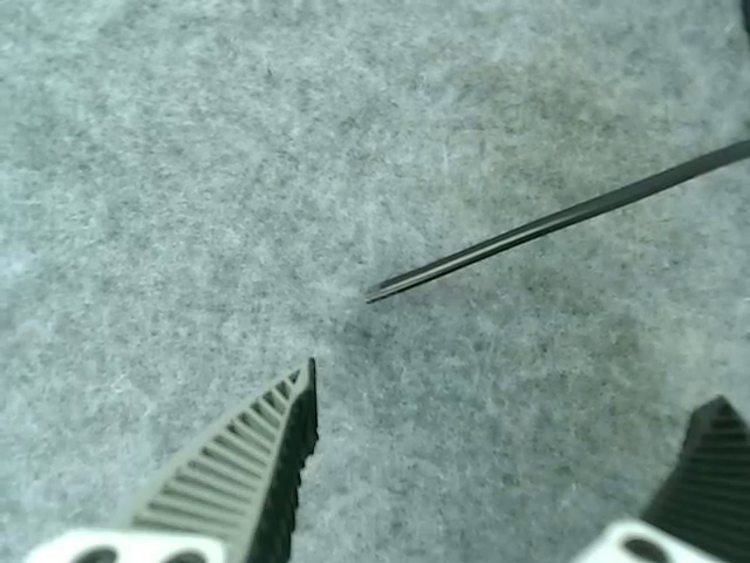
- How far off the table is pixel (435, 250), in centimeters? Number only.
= 0.0
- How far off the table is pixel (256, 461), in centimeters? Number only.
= 6.4
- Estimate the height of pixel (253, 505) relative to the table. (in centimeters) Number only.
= 7.3
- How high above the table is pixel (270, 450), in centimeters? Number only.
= 6.1
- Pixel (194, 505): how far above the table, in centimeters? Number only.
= 7.3
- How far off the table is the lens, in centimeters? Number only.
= 15.4
